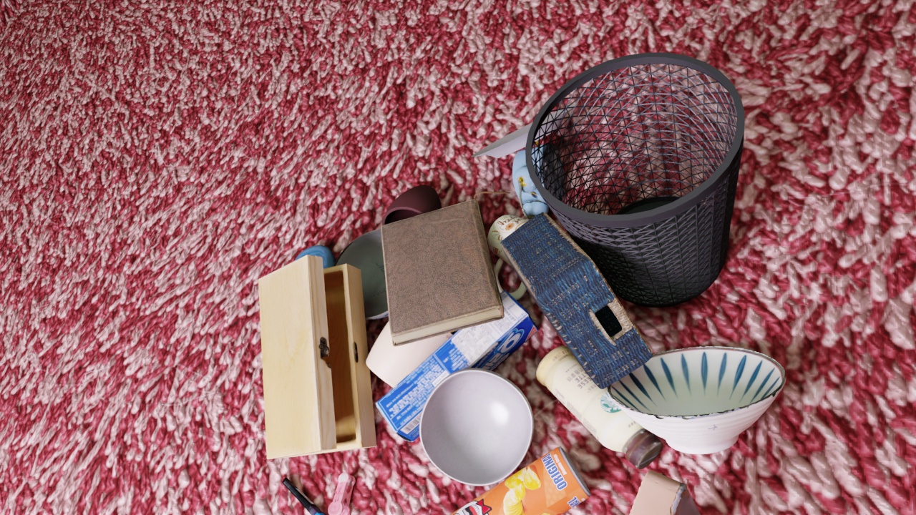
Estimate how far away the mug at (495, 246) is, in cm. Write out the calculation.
Edge pixels: (517, 216), (517, 299)
Actual span ≈ 11.4 cm
Span in pixels = 299 - 216 = 83 px
Focal length ≈ 660 px
Depth = focal length * actual span / span in pixels = 660 * 11.4 / 83 = 90.7 cm
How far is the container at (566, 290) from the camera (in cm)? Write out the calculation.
Edge pixels: (525, 222), (626, 375)
Actual span ≈ 21.2 cm
Span in pixels = sqrt((626 - 525)^2 + (375 - 222)^2) = 183 px
Depth = focal length * actual span / span in pixels = 660 * 21.2 / 183 = 76.5 cm
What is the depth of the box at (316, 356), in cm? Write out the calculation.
Edge pixels: (308, 256), (321, 453)
Actual span ≈ 26.4 cm
Span in pixels = sqrt((321 - 308)^2 + (453 - 256)^2) = 197 px
Depth = focal length * actual span / span in pixels = 660 * 26.4 / 197 = 88.4 cm
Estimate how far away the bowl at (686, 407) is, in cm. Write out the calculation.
Edge pixels: (608, 390), (782, 390)
Actual span ≈ 18.4 cm
Span in pixels = 782 - 608 = 174 px
Depth = focal length * actual span / span in pixels = 660 * 18.4 / 174 = 69.8 cm
